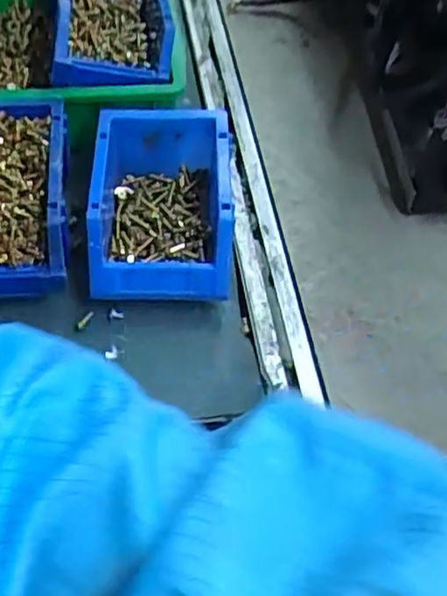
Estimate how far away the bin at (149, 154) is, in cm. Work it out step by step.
Edges: (159, 109), (159, 300)
Real span ≈ 15.5 cm
Span in pixels = 300 - 109 = 191 px
Focal length ≈ 650 px
Distance from the camera = focal length × real span / span in pixels = 650 × 15.5 / 191 = 52.7 cm
